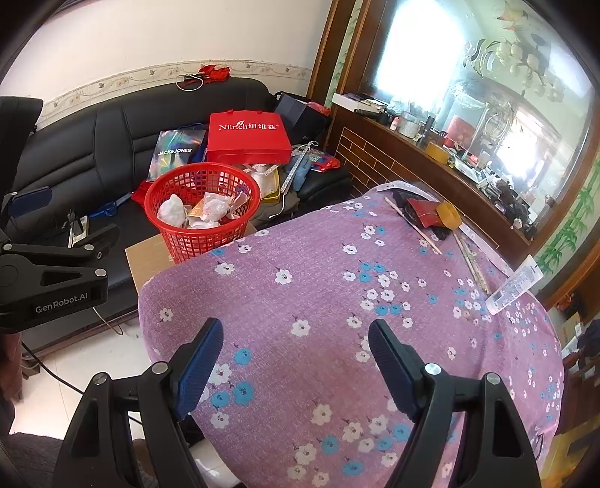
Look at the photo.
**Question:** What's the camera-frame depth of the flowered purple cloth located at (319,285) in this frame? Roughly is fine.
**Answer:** approximately 0.34 m

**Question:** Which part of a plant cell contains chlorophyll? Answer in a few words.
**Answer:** The chloroplasts

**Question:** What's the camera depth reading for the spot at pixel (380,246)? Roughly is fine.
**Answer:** approximately 0.43 m

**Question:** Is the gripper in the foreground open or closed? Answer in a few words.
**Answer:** It is open.

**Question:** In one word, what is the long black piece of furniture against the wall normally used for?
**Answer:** Sitting

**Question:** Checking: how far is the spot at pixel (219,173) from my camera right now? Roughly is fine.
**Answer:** approximately 0.44 m

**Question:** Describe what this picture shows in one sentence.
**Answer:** A table with a purple flowered cloth stands in a room beside a black sofa, with a red basket of items near its edge, a large mirror above a cluttered shelf, and dark gripper fingers in the foreground.

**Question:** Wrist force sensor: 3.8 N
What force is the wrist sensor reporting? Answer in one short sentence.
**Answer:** The wrist sensor is reporting 3.8 N.

